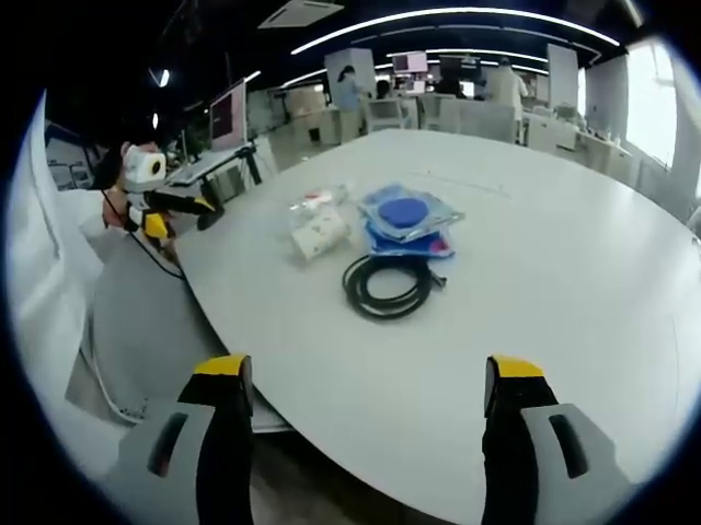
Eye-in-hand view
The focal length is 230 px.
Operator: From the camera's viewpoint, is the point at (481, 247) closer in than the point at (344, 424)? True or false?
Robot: False
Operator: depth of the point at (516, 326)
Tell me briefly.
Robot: Maybe 21.9 cm.
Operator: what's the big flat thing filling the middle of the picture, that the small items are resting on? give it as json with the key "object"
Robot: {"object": "table"}
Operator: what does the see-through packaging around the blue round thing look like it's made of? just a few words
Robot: clear plastic
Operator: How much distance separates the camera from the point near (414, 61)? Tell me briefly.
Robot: The point near (414, 61) sits about 253.5 cm away.
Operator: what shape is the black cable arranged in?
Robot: it's coiled up into a round loop.
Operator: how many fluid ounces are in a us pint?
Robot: there are 16 fluid ounces in a us pint.
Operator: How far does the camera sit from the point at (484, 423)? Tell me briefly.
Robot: Depth: 14.9 cm.
